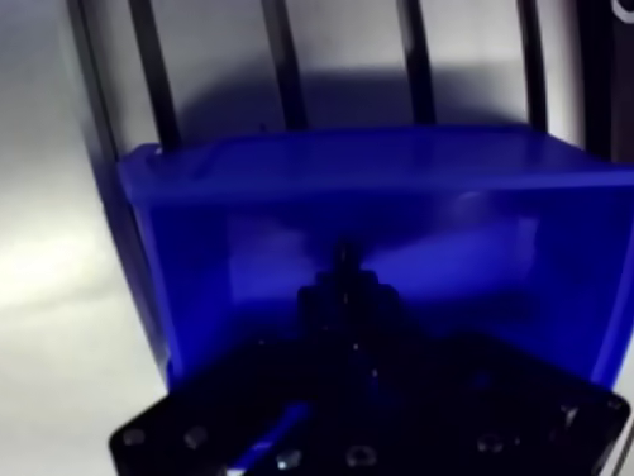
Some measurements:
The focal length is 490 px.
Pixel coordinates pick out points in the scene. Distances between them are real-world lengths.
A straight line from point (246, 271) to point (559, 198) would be thirteen centimetres long.
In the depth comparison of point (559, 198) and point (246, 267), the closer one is point (559, 198).
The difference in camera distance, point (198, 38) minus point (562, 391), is six centimetres.
